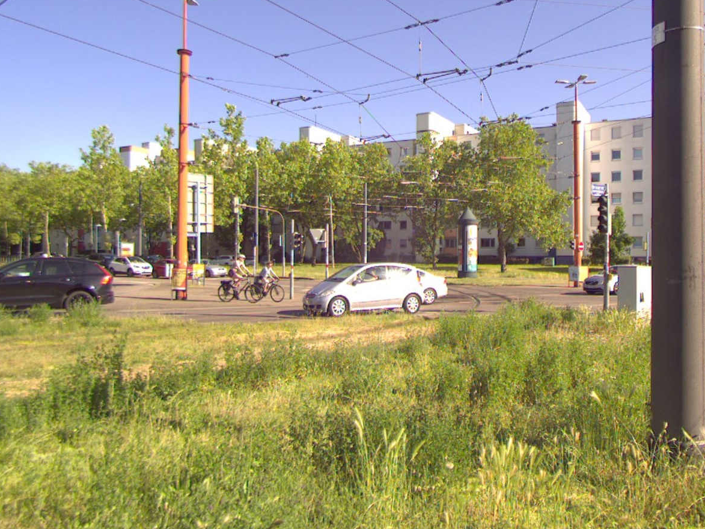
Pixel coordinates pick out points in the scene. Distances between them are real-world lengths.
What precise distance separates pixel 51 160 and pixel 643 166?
75721mm

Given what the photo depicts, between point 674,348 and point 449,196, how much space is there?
58079 mm

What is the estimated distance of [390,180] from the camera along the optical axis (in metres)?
59.7

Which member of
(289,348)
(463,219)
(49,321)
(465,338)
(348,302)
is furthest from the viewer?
(463,219)

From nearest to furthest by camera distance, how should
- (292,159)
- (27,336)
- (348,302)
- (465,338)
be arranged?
(465,338) < (27,336) < (348,302) < (292,159)

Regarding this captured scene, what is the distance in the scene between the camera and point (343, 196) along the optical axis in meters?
69.4

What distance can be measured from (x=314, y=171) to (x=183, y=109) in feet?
114

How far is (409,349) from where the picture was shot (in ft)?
26.6

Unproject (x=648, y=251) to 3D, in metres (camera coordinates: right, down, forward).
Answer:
(1.83, -0.07, 3.51)

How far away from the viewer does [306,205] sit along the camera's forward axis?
71.1 m

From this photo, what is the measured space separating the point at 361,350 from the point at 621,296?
654cm

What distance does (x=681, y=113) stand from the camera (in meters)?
3.38

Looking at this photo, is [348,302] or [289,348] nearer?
[289,348]

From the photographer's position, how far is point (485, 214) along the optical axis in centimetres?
6936

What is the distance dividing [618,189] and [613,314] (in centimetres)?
7089

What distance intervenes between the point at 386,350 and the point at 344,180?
169 ft

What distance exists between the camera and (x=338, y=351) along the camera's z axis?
8103mm

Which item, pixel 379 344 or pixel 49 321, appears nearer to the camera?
pixel 379 344

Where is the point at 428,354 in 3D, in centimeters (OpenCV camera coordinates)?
(111, 125, 852)

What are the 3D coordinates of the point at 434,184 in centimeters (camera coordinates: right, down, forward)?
(857, -794, 6015)

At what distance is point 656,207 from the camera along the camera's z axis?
3.44 m

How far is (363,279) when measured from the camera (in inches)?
716

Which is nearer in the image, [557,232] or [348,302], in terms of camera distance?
[348,302]
